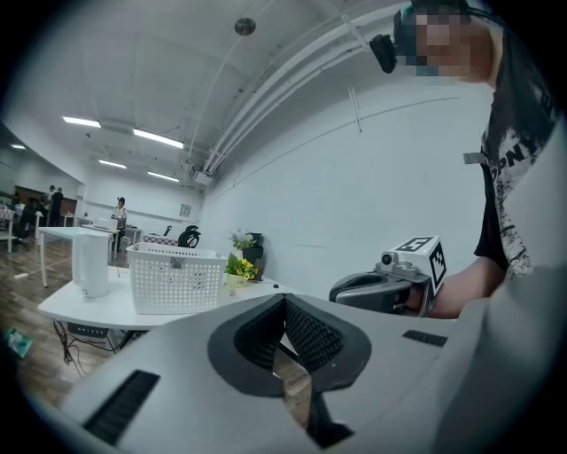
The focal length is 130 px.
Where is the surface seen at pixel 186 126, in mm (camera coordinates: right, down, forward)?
(-2481, -2611, 2475)

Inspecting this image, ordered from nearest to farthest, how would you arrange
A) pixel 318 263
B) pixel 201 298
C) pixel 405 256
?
pixel 405 256 → pixel 201 298 → pixel 318 263

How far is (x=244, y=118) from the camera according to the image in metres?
1.85

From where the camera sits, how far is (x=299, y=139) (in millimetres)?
1411

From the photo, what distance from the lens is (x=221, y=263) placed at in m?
0.46

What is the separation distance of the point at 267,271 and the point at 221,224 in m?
2.10

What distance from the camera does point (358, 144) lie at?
2.897 feet

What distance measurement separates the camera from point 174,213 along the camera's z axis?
5.00 metres

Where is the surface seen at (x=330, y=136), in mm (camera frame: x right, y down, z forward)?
(447, -867, 1087)

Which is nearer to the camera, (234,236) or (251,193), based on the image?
(234,236)

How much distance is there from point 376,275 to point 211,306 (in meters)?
0.55

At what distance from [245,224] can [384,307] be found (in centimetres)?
201.2

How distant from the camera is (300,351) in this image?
72 millimetres

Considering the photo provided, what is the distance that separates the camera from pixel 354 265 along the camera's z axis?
2.622 feet

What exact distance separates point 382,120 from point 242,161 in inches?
104.43

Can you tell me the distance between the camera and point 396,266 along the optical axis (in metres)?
0.16

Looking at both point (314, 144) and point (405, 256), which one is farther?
point (314, 144)

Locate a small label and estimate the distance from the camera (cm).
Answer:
(174, 263), 35.2 cm
